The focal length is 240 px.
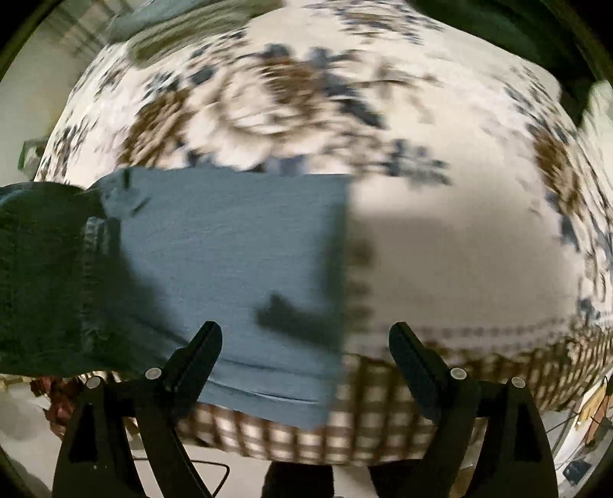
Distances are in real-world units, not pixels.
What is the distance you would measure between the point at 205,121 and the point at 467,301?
0.371m

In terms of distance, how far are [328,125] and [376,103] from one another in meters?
0.069

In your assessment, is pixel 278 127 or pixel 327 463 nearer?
pixel 327 463

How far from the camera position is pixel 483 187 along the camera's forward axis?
0.202 metres

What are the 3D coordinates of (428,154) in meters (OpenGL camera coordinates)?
(0.132, 0.115, -0.212)

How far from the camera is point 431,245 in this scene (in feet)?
0.669

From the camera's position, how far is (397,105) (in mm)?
221

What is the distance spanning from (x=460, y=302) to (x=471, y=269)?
3.6 centimetres

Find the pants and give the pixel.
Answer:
(237,268)

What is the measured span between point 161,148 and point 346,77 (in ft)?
0.867

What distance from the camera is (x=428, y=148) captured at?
213 mm

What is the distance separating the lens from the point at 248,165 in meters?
0.234

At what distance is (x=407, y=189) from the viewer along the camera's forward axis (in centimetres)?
21.1

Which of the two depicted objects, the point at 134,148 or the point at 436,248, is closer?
the point at 436,248

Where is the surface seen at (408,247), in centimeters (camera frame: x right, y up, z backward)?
(9.6, 1.2, -20.6)

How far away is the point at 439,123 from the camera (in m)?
0.213

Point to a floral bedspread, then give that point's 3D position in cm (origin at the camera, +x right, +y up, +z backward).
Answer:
(441, 238), at (13.2, 2.2, -20.3)

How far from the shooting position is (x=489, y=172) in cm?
20.2
